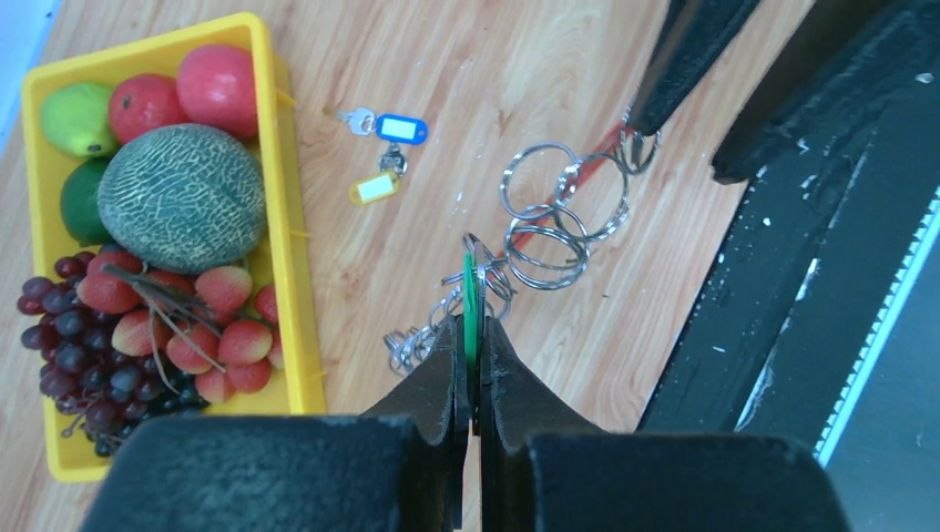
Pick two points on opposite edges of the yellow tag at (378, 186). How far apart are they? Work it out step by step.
Real size: about 4.9 cm
Opposite edges: (349, 198), (398, 178)
Size in pixels = sqrt((398 - 349)^2 + (198 - 178)^2) = 53 px
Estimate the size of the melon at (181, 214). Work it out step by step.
Real size: about 11.2 cm
Opposite edges: (175, 125), (186, 272)
Size in pixels = sqrt((186 - 175)^2 + (272 - 125)^2) = 147 px
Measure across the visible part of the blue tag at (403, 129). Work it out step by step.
Real size: about 4.6 cm
Opposite edges: (376, 125), (427, 133)
Size in pixels = sqrt((427 - 376)^2 + (133 - 125)^2) = 52 px
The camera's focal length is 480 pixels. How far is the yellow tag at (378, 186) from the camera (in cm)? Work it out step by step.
Distance = focal length * real size / size in pixels = 480 * 4.9 / 53 = 44.4 cm
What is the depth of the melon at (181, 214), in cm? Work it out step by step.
Distance = focal length * real size / size in pixels = 480 * 11.2 / 147 = 36.6 cm
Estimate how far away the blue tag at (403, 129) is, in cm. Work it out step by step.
Distance = focal length * real size / size in pixels = 480 * 4.6 / 52 = 42.5 cm
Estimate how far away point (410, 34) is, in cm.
43.3
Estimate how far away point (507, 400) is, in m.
0.083
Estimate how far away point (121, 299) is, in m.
0.353
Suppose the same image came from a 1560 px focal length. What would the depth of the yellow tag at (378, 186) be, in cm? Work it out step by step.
Distance = focal length * real size / size in pixels = 1560 * 4.9 / 53 = 144.2 cm
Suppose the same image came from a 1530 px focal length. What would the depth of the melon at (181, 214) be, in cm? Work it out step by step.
Distance = focal length * real size / size in pixels = 1530 * 11.2 / 147 = 116.6 cm
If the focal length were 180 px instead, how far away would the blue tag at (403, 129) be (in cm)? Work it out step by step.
Distance = focal length * real size / size in pixels = 180 * 4.6 / 52 = 15.9 cm
